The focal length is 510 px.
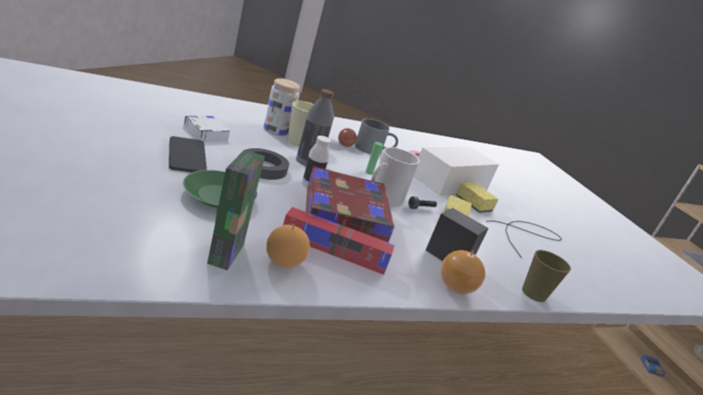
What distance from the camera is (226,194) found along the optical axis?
30.04 inches

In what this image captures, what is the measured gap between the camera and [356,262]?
944 millimetres

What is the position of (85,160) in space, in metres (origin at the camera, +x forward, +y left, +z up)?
(0.990, 0.518, 0.072)

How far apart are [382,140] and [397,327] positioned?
0.892 m

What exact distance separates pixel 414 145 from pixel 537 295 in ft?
2.491

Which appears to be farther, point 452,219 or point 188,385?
point 188,385

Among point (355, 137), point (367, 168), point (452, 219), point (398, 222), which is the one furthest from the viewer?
point (355, 137)

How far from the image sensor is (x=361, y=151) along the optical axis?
1466 millimetres

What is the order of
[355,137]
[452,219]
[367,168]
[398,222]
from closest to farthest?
[452,219], [398,222], [367,168], [355,137]

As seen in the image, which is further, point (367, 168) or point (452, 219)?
point (367, 168)

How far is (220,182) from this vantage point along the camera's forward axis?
1.053m

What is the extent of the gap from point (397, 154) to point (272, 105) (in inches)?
14.55

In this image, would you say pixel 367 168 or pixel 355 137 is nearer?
pixel 367 168

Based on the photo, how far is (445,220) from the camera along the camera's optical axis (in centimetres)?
102.6

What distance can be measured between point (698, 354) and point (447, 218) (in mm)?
1736

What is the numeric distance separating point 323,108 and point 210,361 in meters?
0.916

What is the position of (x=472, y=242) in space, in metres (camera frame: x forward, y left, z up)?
(1.000, -0.237, -0.087)

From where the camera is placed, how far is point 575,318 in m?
1.035

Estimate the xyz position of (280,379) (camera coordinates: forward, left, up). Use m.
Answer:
(1.628, 0.228, -0.583)

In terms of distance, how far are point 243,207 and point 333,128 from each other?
82.3 centimetres

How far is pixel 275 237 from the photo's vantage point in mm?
843

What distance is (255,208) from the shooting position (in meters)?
1.017

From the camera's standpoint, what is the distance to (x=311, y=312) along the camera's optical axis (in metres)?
0.813
